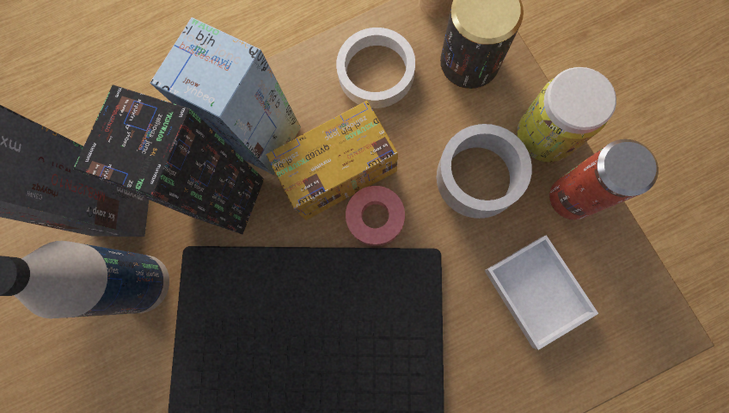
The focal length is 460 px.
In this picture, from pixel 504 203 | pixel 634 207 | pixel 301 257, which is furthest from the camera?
pixel 634 207

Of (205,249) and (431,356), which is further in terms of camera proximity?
(205,249)

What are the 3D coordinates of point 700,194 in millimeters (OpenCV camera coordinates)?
(1006, -37, 1371)

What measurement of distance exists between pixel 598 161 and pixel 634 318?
0.210 metres

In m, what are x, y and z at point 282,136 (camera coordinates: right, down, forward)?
(-0.095, -0.081, 0.529)

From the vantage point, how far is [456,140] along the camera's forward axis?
0.509m

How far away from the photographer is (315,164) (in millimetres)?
486

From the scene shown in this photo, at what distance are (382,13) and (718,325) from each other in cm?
134.0

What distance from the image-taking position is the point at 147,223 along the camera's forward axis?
55.9cm

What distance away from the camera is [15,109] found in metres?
1.546

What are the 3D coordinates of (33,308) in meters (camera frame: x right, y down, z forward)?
(-0.277, 0.085, 0.384)

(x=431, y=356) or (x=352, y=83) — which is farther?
(x=352, y=83)

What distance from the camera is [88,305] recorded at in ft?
1.344

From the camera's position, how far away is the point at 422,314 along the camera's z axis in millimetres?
509

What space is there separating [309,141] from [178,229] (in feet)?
0.665

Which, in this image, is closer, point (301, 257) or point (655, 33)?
point (301, 257)

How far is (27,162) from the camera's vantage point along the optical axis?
0.374 metres

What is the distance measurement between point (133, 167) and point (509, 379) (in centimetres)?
42.9

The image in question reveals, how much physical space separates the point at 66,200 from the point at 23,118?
0.082 m

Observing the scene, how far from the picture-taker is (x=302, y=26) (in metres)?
1.551

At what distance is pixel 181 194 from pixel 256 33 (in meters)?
1.325

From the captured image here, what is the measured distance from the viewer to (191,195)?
39.6 cm

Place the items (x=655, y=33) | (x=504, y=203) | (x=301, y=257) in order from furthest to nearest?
(x=655, y=33) → (x=301, y=257) → (x=504, y=203)
